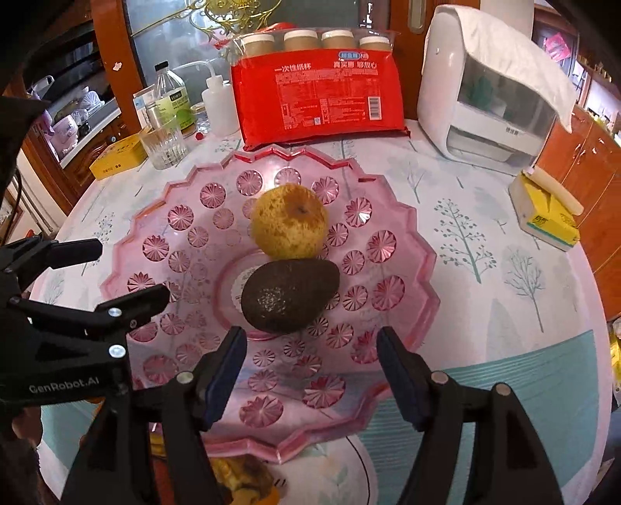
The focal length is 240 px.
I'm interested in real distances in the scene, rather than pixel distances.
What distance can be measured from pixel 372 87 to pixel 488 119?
196 millimetres

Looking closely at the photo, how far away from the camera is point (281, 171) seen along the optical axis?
0.792ft

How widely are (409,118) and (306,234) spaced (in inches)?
17.74

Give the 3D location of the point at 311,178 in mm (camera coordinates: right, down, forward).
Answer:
(0, -94, 237)

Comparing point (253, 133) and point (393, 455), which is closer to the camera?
point (393, 455)

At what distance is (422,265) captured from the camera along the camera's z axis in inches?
6.17

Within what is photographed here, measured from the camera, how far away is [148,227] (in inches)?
7.82

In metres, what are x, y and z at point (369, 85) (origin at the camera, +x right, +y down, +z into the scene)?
(0.093, -0.292, 0.292)

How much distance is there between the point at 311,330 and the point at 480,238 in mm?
243

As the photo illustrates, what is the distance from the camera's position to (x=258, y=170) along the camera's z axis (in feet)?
0.792

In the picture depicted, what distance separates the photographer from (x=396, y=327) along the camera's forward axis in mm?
145

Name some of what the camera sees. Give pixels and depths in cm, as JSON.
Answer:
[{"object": "pink dish", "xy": [408, 248], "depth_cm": 17.2}]

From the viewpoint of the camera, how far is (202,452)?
0.139 ft

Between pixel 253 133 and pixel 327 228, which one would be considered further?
pixel 253 133

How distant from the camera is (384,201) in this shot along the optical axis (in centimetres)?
19.7

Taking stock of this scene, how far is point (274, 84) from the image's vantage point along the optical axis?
27.0 centimetres

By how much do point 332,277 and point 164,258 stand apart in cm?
16.6

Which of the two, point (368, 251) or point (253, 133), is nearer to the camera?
point (368, 251)
